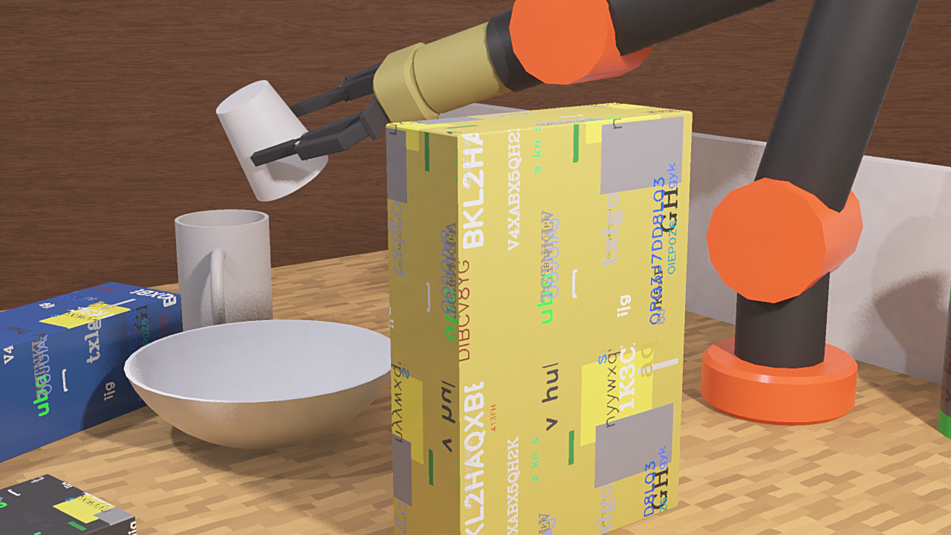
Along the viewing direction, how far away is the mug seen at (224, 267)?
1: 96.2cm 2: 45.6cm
1
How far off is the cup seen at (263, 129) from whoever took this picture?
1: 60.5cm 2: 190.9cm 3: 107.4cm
3
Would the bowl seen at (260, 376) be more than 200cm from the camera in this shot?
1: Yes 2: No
2
